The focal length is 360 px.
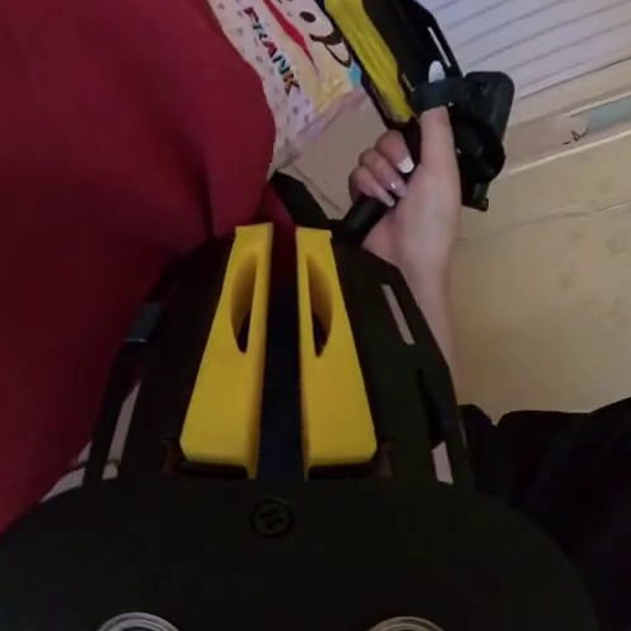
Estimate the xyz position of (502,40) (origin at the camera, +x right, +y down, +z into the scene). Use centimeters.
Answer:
(115.1, -152.6, 154.7)

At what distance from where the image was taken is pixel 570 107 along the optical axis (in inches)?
66.64

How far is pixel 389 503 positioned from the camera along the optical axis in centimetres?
5.6

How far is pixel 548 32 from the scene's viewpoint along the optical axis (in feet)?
4.600

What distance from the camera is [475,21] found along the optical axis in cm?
150.4

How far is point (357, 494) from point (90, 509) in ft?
0.145

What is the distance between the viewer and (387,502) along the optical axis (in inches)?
2.22

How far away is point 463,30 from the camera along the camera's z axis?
1572 millimetres

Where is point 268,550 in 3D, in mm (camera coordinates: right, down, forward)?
(-6, 36, 50)

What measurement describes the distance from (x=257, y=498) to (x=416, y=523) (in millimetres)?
26

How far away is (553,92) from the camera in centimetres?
167.9

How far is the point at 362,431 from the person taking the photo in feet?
0.238

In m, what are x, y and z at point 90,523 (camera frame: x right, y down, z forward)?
(-0.036, 0.037, 0.049)

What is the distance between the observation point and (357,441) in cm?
7.1
